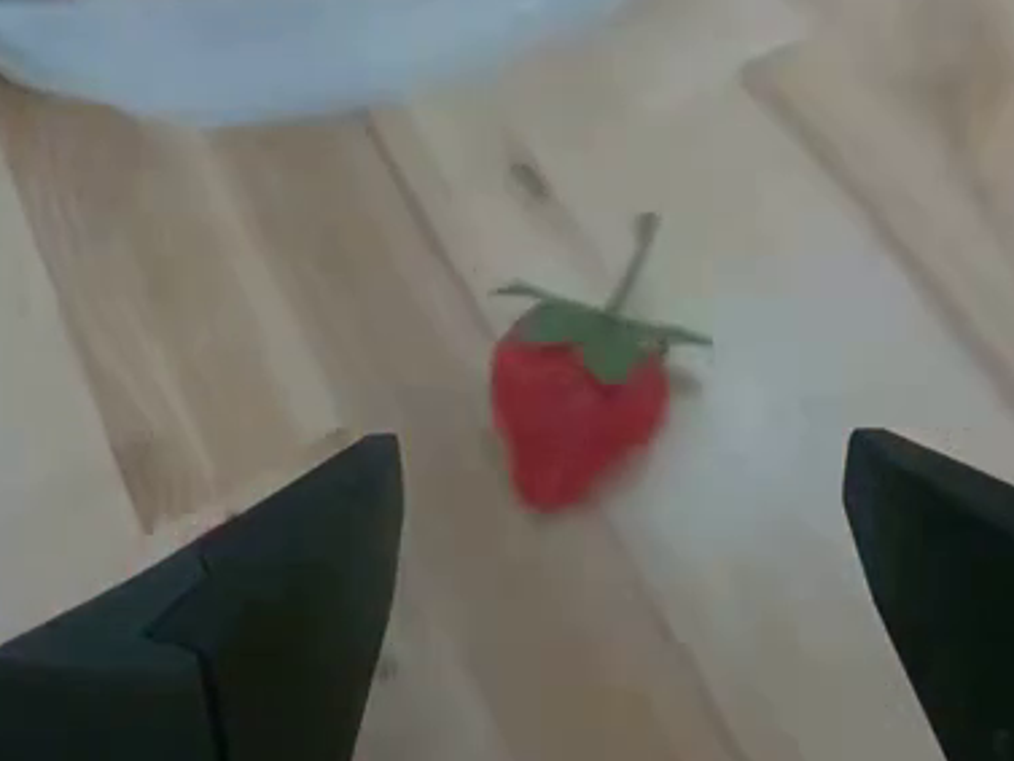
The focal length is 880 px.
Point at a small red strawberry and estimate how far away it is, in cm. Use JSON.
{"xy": [576, 407], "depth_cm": 15.9}
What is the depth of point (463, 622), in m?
0.16
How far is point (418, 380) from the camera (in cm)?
17.6
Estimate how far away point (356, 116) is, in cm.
19.9
